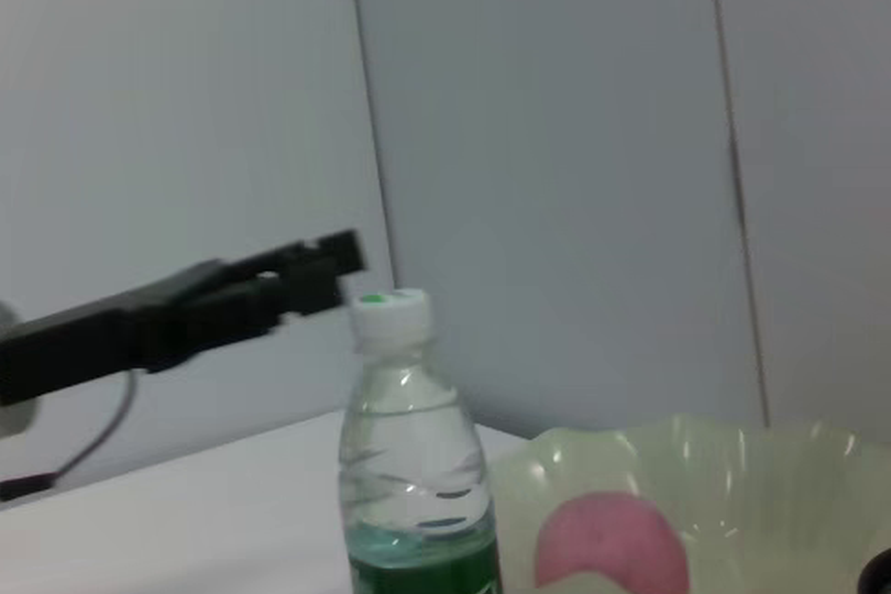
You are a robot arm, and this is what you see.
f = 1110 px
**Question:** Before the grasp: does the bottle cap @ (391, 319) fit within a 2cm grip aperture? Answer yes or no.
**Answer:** no

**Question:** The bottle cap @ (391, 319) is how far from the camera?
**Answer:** 41.8cm

